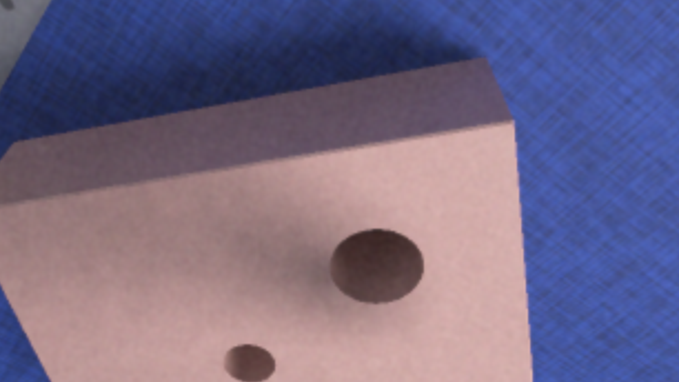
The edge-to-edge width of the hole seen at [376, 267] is 0.02 m.
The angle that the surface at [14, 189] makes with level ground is 90 deg.
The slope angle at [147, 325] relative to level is 0 deg.
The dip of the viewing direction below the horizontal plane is 58 deg.
